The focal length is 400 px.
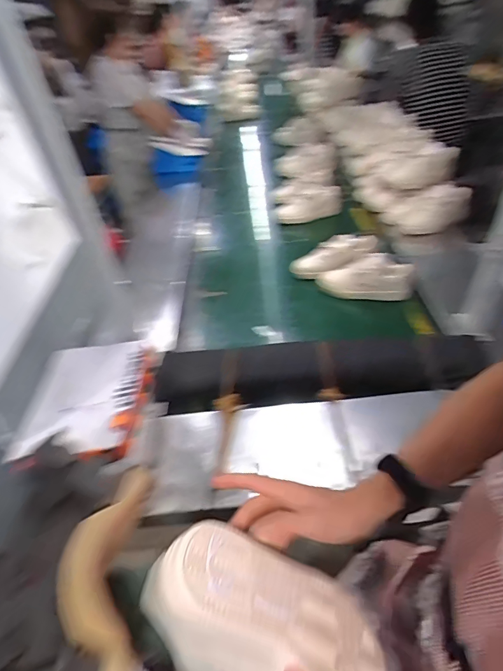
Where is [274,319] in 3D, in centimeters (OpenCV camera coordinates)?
(7.3, -4.9, 127.0)

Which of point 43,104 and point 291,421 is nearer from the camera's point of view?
point 43,104

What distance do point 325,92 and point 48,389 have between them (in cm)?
218.0

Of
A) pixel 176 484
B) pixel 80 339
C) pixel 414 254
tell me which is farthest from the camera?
pixel 414 254

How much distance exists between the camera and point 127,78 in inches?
76.69

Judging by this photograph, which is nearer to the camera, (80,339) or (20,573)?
(20,573)

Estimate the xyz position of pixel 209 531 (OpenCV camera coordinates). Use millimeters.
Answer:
(-40, 187, 386)

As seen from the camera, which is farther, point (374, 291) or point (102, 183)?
point (102, 183)

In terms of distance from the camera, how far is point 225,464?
837mm

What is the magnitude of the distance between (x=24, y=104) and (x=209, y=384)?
66.5 cm

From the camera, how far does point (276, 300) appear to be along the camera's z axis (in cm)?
130.2

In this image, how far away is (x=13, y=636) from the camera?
33.5 cm

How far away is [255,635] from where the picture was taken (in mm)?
354

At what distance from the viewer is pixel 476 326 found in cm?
109.2

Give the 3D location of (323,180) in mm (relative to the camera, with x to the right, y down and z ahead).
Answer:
(301, -647, 1684)

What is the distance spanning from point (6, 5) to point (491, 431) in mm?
824

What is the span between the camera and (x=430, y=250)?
1311 mm

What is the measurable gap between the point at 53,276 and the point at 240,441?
628 mm

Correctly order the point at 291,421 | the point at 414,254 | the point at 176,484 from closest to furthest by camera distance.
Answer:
the point at 176,484, the point at 291,421, the point at 414,254

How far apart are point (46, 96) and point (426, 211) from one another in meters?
1.148

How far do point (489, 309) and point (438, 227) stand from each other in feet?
1.497

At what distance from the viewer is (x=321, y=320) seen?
1.245 m

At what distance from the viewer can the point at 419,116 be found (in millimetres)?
1679
